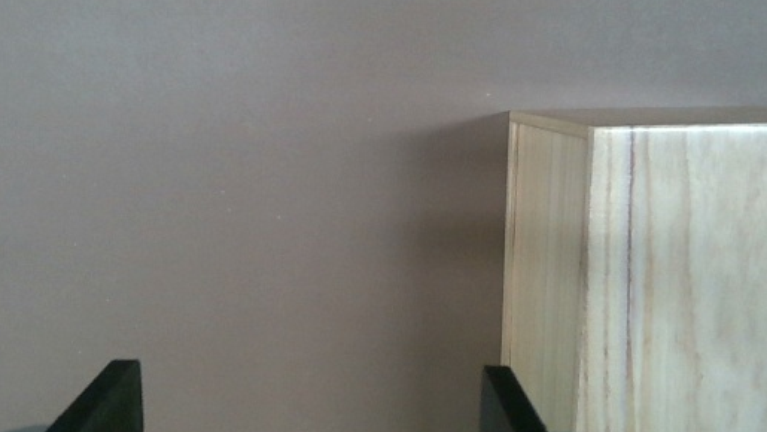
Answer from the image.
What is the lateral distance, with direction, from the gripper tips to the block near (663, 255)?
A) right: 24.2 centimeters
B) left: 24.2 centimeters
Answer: A)
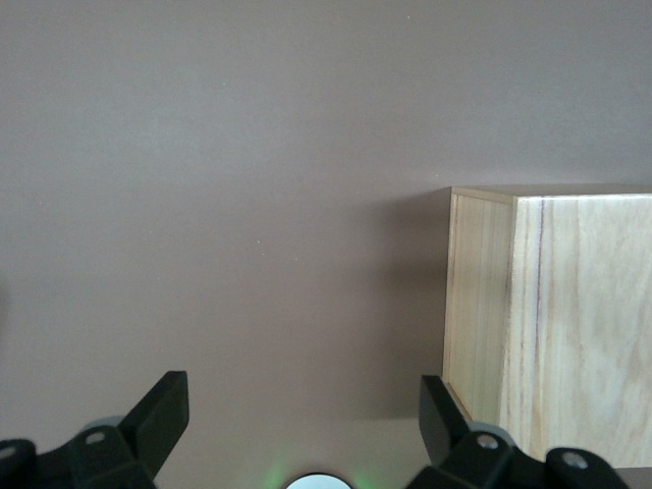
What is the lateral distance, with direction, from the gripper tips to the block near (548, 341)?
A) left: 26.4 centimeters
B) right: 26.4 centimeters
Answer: B)
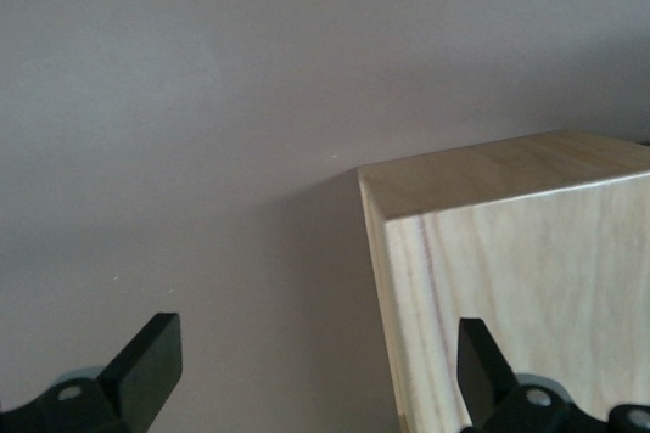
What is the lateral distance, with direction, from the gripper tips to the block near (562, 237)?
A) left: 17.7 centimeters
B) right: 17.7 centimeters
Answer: B)
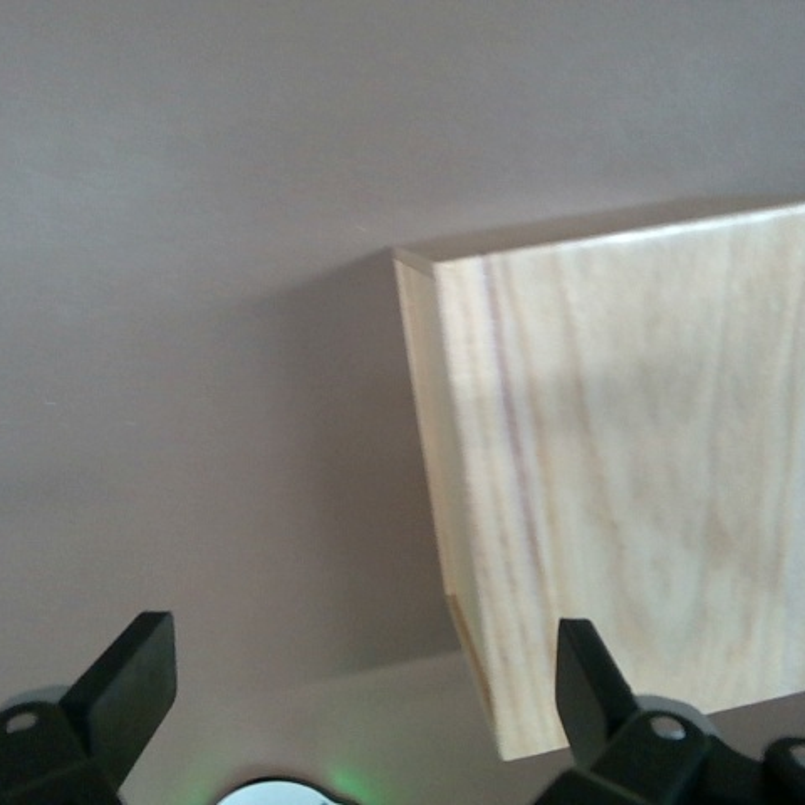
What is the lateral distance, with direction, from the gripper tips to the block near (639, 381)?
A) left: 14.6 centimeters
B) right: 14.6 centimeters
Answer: B)
